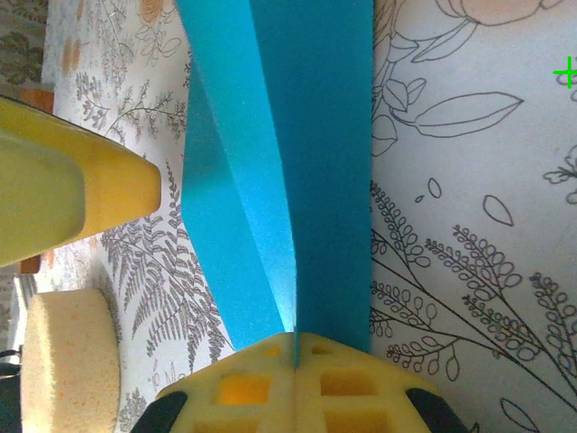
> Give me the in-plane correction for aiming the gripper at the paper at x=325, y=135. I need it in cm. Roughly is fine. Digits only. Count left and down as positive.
[-1, -5]
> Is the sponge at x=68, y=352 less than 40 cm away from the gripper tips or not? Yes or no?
yes
